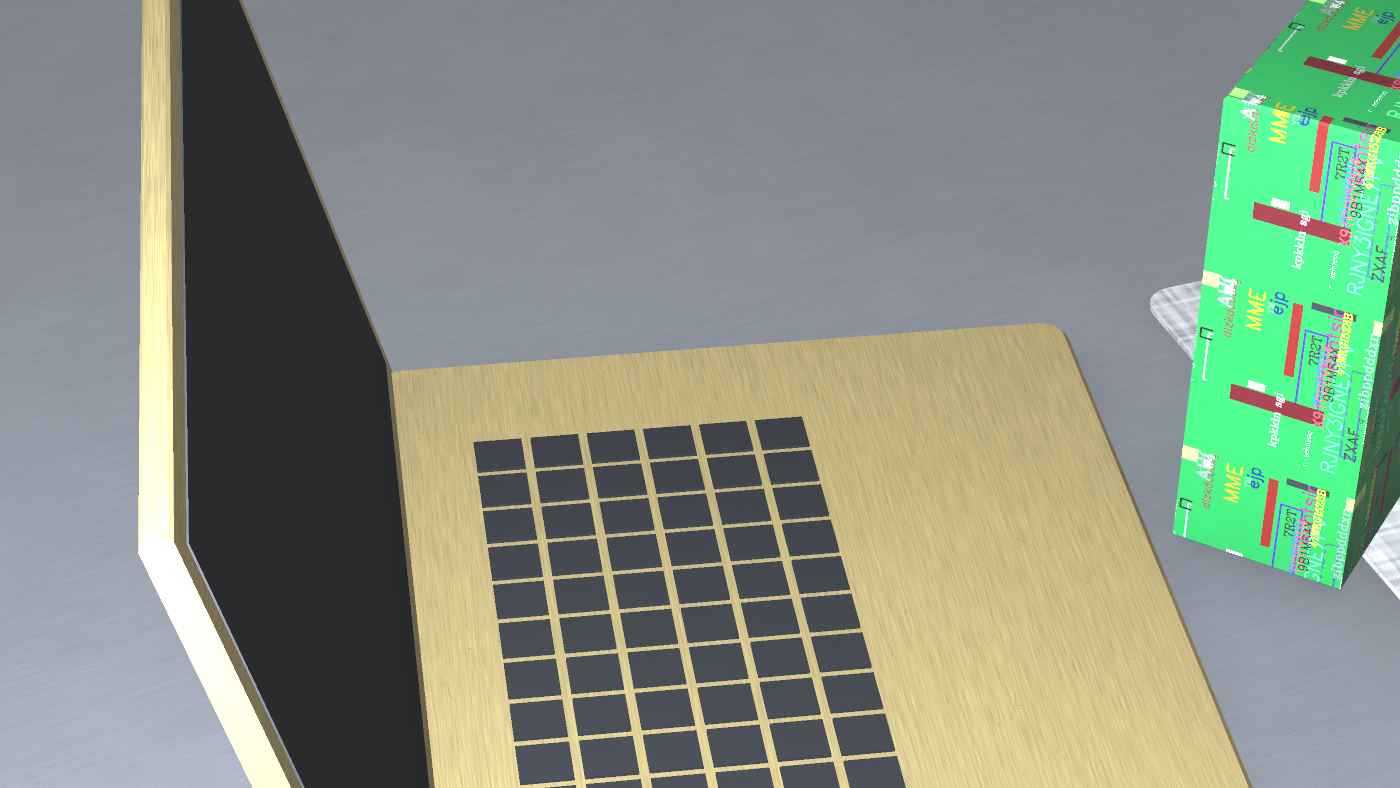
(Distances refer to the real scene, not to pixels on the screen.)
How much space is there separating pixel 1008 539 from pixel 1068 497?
3.1cm

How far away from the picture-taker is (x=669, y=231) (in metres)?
1.190

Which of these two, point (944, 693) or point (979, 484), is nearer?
point (944, 693)

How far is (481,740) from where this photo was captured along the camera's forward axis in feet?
3.089

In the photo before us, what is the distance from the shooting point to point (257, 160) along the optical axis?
939 millimetres

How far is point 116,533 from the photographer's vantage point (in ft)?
3.412

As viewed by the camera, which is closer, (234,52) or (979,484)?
(234,52)

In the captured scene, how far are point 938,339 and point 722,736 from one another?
22.2 centimetres

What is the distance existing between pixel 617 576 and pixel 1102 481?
167 millimetres

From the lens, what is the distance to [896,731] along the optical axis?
0.946m

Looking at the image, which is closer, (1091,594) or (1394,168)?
(1394,168)

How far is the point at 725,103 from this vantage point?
49.87 inches

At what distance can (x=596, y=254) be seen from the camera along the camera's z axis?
1177 mm

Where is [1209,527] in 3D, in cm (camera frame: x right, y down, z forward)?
(16.5, 4.3, 103.0)

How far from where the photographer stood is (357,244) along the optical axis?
3.877 ft

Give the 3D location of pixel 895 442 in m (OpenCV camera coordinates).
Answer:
(0.065, 0.016, 1.063)

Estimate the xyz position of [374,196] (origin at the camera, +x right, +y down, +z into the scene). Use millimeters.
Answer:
(-124, -75, 1209)

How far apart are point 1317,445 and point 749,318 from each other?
0.774 feet

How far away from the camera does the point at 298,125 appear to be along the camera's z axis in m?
1.251

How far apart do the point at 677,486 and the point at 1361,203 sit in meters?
0.243

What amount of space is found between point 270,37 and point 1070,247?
13.82 inches
